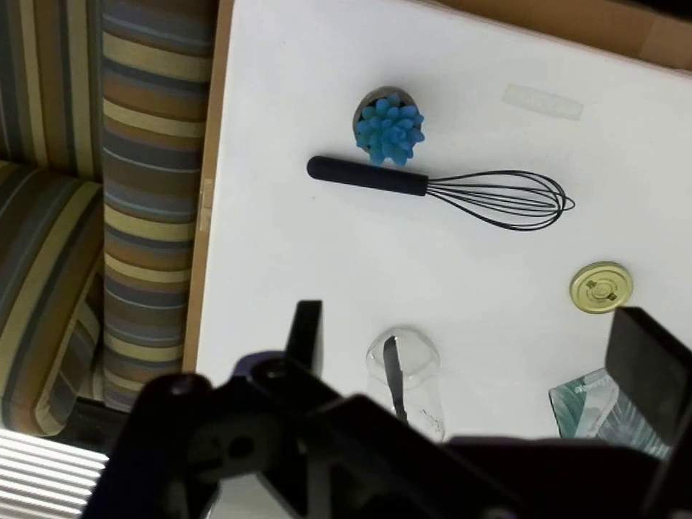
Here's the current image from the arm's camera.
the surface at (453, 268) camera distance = 60 cm
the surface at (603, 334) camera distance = 63 cm
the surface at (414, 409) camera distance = 52 cm
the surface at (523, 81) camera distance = 50 cm
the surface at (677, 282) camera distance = 59 cm
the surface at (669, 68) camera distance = 50 cm
